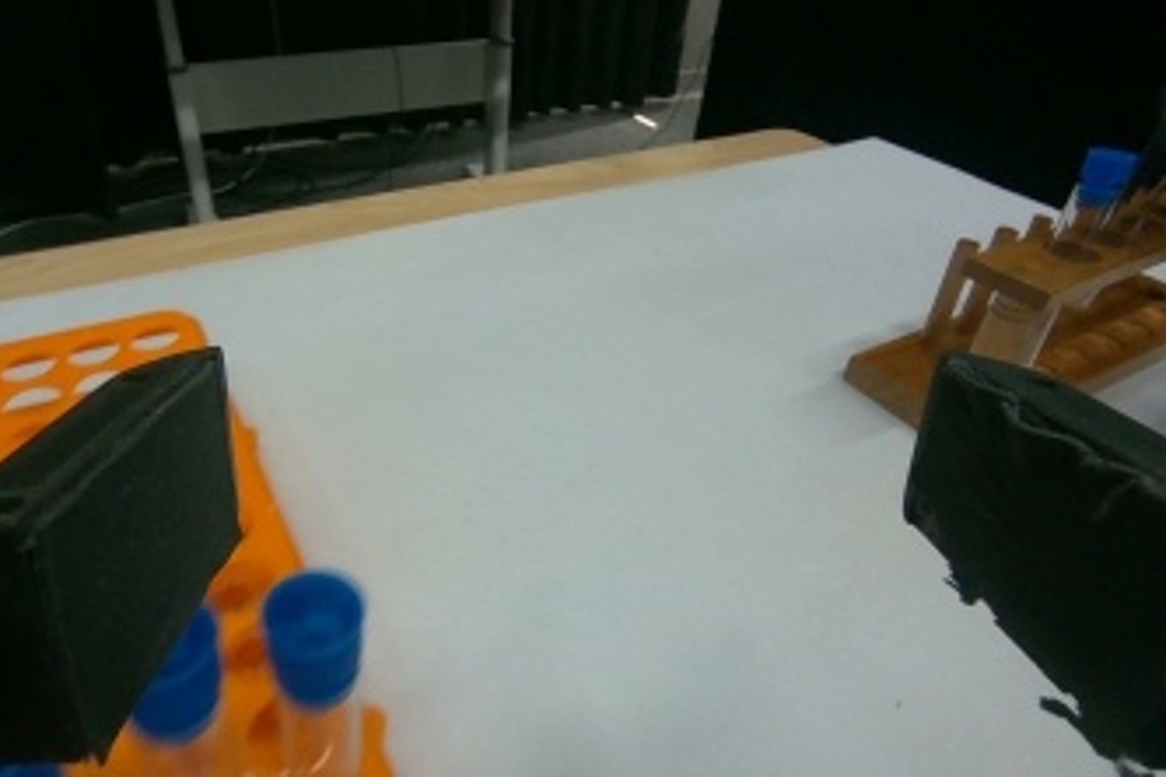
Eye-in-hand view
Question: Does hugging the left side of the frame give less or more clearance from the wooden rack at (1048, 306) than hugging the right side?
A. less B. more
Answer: B

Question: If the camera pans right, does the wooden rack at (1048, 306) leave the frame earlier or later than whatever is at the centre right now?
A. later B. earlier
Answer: A

